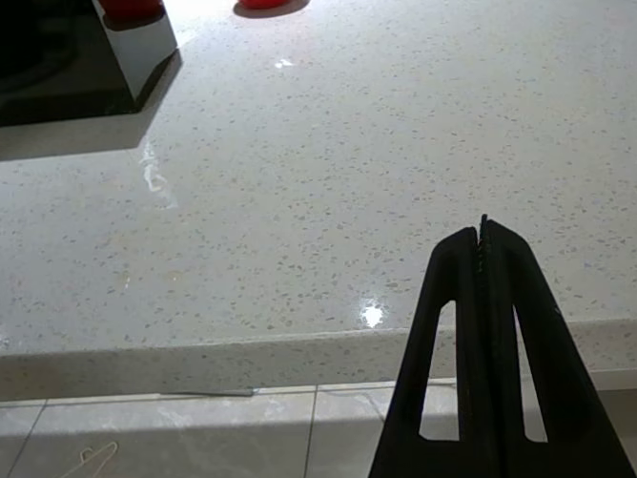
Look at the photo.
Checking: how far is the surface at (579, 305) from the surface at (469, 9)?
~15.8 in
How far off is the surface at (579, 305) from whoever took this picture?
~11.4 in
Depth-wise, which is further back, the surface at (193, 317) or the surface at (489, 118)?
the surface at (489, 118)
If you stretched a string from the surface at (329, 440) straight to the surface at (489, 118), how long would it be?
~37.3 in
